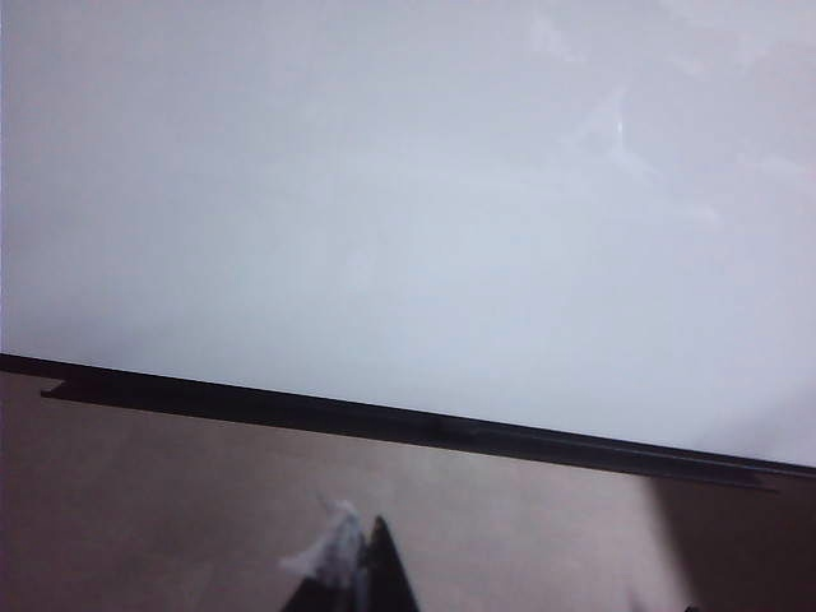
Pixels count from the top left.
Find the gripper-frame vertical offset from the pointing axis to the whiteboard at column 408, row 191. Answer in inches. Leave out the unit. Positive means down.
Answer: 1.7
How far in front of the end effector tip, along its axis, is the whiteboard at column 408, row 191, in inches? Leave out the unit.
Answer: 12.7
